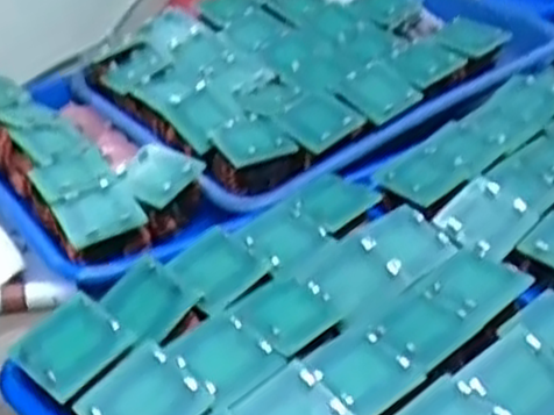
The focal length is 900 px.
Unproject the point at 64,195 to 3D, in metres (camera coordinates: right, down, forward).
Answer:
(-0.128, -0.007, 0.542)

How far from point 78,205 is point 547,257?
0.897ft

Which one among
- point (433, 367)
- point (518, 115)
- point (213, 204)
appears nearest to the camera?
point (433, 367)

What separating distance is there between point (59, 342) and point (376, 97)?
304 mm

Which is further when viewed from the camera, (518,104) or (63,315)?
(518,104)

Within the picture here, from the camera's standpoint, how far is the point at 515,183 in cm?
60.5

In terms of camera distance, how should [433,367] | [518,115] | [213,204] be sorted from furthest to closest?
[518,115]
[213,204]
[433,367]

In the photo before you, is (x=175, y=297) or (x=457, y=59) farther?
(x=457, y=59)

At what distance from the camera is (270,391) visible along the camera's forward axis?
403 millimetres

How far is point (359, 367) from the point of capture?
42.6cm

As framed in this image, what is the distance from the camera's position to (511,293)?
476mm

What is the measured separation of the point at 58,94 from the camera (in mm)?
736

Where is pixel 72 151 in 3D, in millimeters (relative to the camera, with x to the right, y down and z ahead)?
(-135, -37, 592)

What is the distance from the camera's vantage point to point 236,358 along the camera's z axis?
433 millimetres

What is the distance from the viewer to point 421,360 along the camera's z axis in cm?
43.2

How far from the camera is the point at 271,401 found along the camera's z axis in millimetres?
400

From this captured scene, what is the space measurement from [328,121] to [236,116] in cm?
6.6

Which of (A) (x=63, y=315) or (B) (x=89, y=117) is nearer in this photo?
(A) (x=63, y=315)

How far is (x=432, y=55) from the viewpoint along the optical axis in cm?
68.1

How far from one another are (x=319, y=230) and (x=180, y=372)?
142mm

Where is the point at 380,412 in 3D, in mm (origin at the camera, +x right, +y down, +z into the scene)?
(46, 92, 408)

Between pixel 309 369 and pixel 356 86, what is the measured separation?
286 mm

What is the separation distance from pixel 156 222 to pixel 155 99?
12.7 cm
